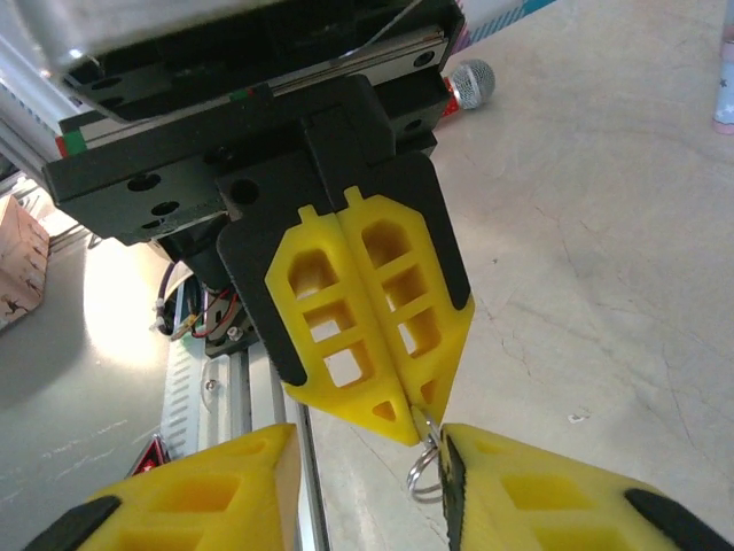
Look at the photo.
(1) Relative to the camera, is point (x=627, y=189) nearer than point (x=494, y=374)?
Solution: No
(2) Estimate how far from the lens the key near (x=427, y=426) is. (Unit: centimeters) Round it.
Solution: 11cm
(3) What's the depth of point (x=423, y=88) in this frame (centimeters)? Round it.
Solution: 13cm
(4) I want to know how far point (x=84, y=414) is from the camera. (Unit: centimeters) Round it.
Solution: 43cm
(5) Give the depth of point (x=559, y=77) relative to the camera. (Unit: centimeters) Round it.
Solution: 48cm
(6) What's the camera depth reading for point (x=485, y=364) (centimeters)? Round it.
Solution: 30cm
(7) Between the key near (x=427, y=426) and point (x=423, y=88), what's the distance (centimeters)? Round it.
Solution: 9cm
